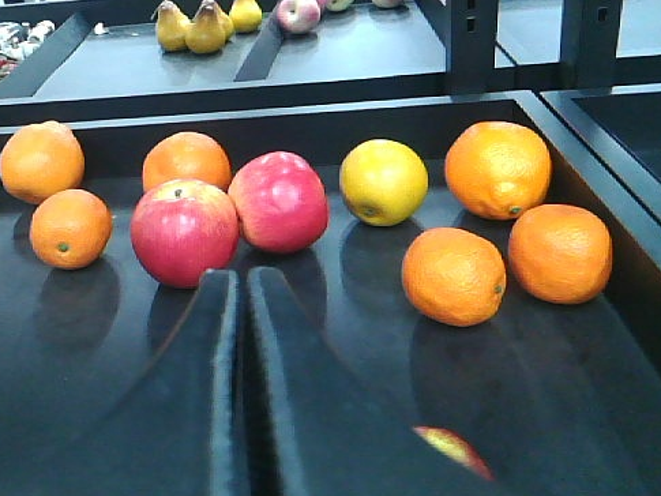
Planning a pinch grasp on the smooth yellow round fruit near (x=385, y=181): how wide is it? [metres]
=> 0.083 metres
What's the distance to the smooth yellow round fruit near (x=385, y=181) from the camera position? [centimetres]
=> 63.2 centimetres
